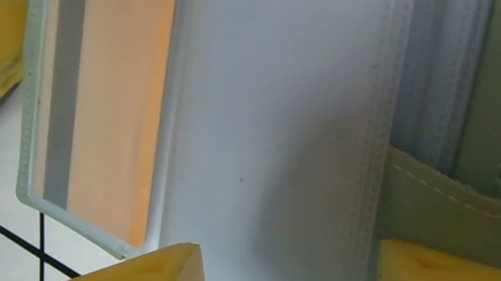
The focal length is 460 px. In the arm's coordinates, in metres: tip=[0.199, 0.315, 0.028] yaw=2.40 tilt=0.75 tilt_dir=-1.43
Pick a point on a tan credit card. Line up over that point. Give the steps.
Tan credit card: at (110, 93)
Where the gripper would land: (299, 259)
Offset right in the picture: about -0.068 m
Offset up in the picture: about 0.036 m
Picture right, in the arm's axes = (cos(yaw), sin(yaw)) = (cos(2.40), sin(2.40)) = (-0.737, 0.675)
Picture up, in the arm's axes = (-sin(yaw), cos(yaw)) = (-0.675, -0.737)
Move = offset right * picture right + offset up * picture up = -0.068 * (-0.737, 0.675) + 0.036 * (-0.675, -0.737) = (0.026, -0.072) m
Target = tip + move = (0.199, 0.315) + (0.026, -0.072) = (0.225, 0.243) m
Length of the move = sqrt(0.026^2 + (-0.072)^2) = 0.077 m
Lined up before the move (within 0.02 m)? 0.077 >= 0.02, so no
